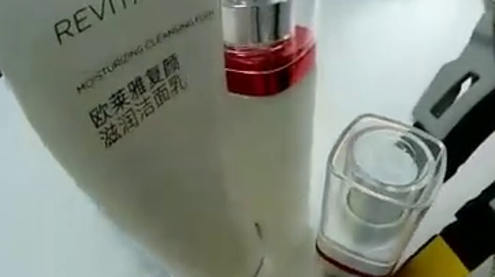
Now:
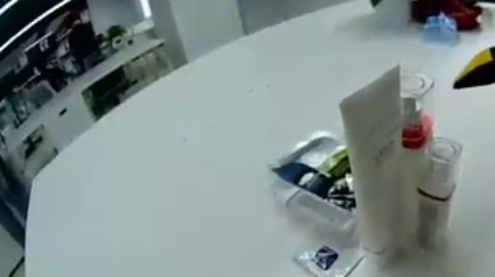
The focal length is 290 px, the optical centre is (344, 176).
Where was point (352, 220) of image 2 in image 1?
hidden
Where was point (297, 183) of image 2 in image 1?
hidden
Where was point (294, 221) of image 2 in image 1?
[115, 235]
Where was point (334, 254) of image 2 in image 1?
out of view
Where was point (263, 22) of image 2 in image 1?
out of view
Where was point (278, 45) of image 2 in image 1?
out of view
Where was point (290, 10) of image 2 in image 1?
out of view
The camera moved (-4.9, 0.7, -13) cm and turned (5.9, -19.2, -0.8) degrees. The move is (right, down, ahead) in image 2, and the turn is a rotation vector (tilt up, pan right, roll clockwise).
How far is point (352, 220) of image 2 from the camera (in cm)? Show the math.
Match in image 1: hidden, so can't triangulate
Estimated depth ≈ 29.0 cm
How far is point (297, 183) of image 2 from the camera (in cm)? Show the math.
Match in image 1: hidden, so can't triangulate
Estimated depth ≈ 37.4 cm
